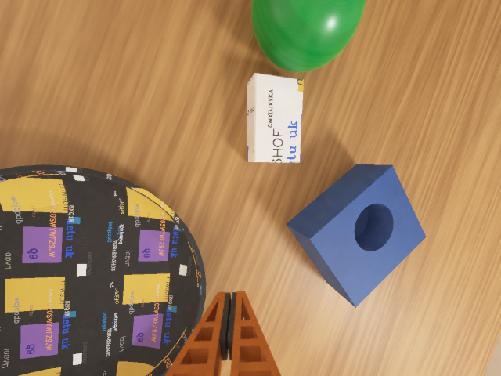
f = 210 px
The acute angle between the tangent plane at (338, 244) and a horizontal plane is 0 deg.
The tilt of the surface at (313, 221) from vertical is 0 deg.
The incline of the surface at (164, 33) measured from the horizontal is 0 deg.
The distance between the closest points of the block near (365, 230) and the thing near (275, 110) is 42 millimetres.
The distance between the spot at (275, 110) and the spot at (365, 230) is 134 millimetres.
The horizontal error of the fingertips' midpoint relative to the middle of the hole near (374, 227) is 121 millimetres.
